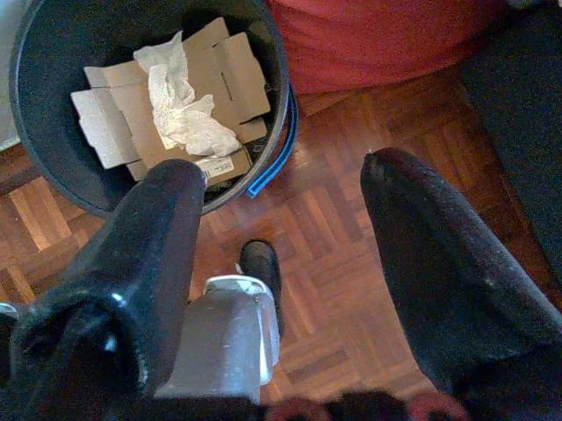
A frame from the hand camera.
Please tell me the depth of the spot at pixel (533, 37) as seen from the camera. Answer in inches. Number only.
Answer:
16.5
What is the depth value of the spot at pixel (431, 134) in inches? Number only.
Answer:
24.6
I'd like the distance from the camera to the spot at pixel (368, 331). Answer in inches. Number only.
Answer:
25.5
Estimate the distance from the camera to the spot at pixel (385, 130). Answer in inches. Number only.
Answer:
24.6
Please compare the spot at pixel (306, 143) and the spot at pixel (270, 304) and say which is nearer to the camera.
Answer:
spot at pixel (270, 304)
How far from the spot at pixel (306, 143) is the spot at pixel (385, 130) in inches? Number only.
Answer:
5.7
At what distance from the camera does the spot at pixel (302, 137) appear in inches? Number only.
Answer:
24.7
